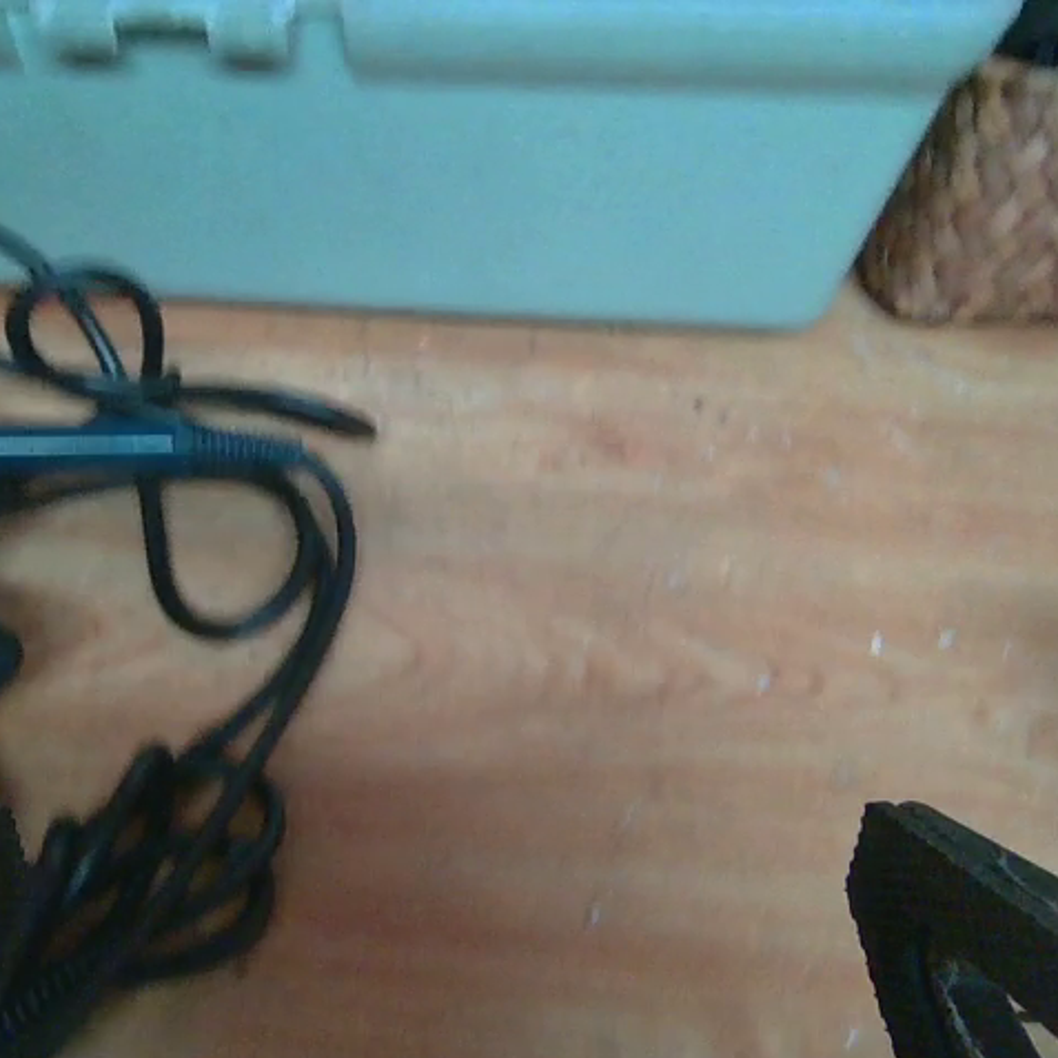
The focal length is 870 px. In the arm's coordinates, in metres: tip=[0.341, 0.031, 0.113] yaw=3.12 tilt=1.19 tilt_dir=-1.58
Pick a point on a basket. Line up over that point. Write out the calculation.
Basket: at (999, 227)
Going straight down, the gripper lands at: (448, 1051)
Offset right in the picture ≈ 0.176 m
Offset up in the picture ≈ 0.217 m
Picture right, in the arm's axes = (cos(yaw), sin(yaw)) = (cos(3.12), sin(3.12)) = (-1.000, 0.022)
Picture up, in the arm's axes = (-sin(yaw), cos(yaw)) = (-0.022, -1.000)
Move = offset right × picture right + offset up × picture up = 0.176 × (-1.000, 0.022) + 0.217 × (-0.022, -1.000) = (-0.181, -0.213) m
Target = tip + move = (0.341, 0.031) + (-0.181, -0.213) = (0.160, -0.182) m
Length of the move = √((-0.181)² + (-0.213)²) = 0.280 m
Lined up already (within 0.02 m)? 0.280 ≥ 0.02, so no
